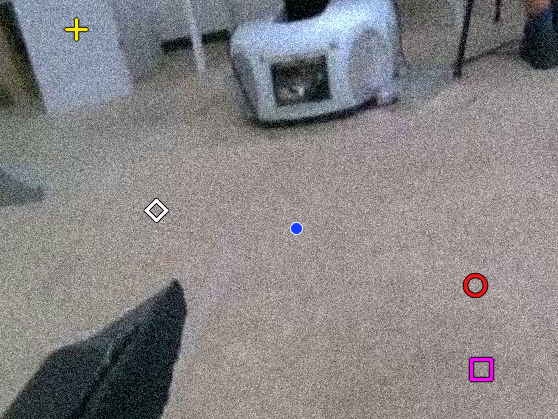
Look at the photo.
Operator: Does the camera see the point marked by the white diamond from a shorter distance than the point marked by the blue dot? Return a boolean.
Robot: False
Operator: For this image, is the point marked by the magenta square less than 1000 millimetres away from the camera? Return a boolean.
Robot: True
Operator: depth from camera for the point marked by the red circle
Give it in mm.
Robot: 729 millimetres
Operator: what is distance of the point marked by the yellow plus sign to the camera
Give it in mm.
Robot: 1950 millimetres
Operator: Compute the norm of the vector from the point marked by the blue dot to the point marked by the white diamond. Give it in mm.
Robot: 361 millimetres
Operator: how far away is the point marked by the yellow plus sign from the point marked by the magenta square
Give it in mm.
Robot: 1761 millimetres
